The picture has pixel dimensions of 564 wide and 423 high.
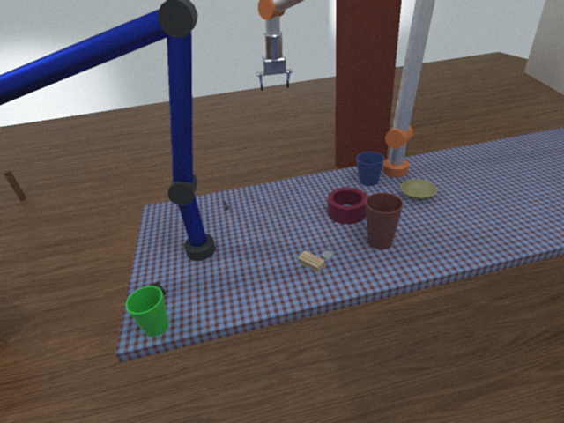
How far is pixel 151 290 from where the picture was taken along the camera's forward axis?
674mm

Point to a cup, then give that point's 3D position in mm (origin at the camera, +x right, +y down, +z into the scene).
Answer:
[369, 170], at (251, -117, 1005)

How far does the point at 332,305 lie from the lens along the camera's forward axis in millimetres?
711

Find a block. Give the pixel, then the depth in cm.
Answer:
(311, 261), 78.3 cm

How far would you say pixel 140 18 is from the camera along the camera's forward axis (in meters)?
0.56

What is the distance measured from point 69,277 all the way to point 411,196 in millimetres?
2066

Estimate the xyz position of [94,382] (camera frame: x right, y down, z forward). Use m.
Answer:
(-0.829, 0.755, 1.558)

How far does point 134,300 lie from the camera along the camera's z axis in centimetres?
66.3

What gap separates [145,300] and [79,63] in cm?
43.0

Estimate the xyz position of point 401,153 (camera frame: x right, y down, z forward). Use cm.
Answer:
(35.3, -17.1, 103.9)

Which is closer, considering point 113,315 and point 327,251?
point 327,251

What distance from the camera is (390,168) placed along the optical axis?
105.8cm

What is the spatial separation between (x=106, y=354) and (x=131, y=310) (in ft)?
4.14

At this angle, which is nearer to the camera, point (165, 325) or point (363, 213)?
point (165, 325)

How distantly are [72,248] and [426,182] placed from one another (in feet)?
7.51

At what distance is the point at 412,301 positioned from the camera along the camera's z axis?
176.8 centimetres

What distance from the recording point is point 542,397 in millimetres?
1350

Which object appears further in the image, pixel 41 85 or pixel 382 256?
pixel 382 256

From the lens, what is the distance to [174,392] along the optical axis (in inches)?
58.61
